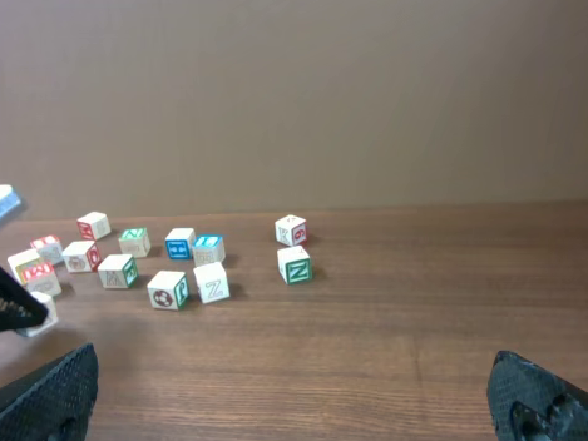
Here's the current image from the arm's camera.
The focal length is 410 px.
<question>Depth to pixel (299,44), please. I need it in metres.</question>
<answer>0.537 metres.</answer>
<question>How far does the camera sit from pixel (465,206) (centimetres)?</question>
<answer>60.6 centimetres.</answer>
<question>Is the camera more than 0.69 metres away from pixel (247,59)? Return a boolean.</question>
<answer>False</answer>
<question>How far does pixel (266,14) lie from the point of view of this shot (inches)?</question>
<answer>20.6 inches.</answer>
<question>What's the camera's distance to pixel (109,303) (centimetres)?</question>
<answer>44.6 centimetres.</answer>
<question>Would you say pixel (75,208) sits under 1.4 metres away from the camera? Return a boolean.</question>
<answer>True</answer>
